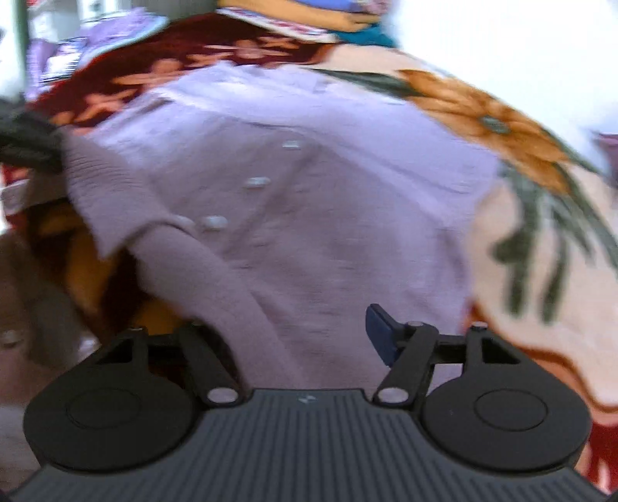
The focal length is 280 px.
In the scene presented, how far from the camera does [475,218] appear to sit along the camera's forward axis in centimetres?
28.4

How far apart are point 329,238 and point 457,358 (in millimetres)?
165

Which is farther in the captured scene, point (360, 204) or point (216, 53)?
point (216, 53)

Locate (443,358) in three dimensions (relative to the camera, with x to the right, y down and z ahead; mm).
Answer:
(44, 38, 82)

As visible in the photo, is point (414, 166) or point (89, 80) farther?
point (89, 80)

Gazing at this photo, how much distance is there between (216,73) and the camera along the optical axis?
382mm

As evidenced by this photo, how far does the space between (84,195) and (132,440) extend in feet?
0.492

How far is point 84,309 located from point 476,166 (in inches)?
16.47

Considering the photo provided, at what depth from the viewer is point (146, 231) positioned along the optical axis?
0.119 meters

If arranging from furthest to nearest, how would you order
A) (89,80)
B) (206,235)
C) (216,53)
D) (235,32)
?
(235,32)
(216,53)
(89,80)
(206,235)

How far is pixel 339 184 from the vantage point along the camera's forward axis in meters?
0.275

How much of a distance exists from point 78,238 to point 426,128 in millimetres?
430

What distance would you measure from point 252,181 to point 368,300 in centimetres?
14.5

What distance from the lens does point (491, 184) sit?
31.0cm

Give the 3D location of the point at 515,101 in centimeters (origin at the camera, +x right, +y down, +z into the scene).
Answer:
(67.4, -46.0, 67.7)

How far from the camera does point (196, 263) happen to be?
110 mm

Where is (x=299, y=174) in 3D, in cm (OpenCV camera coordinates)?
(-0.9, -6.6, 27.4)

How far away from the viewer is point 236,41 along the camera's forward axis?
57.3 centimetres

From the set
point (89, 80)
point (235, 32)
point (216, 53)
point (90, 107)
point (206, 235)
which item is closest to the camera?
point (206, 235)

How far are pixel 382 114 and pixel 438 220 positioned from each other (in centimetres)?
20.5

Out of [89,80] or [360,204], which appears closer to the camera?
[360,204]

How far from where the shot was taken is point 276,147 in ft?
0.957

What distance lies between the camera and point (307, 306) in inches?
7.50
